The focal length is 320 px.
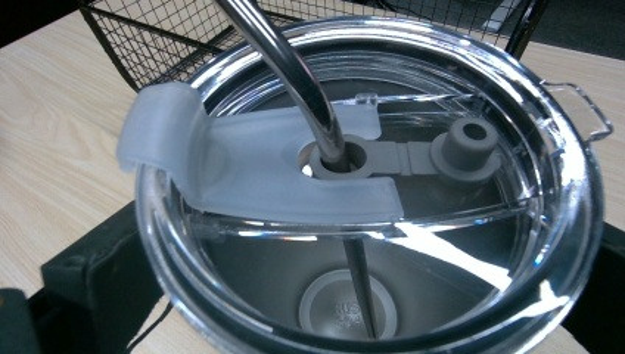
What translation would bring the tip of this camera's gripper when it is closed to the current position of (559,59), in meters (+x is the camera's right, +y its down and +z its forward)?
(0.255, -0.134, 0.225)

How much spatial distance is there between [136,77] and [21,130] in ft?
0.426

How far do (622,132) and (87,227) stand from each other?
1.475 ft

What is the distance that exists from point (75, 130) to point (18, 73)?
6.61 inches

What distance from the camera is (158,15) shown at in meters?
0.471

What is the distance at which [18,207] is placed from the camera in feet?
0.903

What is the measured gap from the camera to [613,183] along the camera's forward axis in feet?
0.780

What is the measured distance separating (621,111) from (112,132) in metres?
0.479

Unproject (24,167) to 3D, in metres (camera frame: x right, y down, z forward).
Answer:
(-0.275, -0.010, 0.304)

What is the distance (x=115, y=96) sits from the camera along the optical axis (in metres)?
0.353

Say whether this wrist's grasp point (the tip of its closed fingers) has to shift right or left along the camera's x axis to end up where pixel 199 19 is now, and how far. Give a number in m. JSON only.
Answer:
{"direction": "left", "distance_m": 0.166}

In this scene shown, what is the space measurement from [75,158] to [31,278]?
0.116 m

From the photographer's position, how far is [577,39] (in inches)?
52.07

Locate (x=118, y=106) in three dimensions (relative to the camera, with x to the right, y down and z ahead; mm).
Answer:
(-207, -76, 342)

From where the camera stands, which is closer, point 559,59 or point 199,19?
point 559,59

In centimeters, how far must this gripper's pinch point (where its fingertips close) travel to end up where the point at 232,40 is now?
36.2

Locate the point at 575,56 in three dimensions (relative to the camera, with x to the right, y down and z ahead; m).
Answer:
(0.282, -0.129, 0.338)

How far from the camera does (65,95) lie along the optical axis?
36.4 centimetres

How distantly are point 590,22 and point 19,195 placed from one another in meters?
1.958

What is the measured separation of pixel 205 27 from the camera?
43.4cm

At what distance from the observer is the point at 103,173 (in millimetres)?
288

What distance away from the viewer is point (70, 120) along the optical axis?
0.337 meters
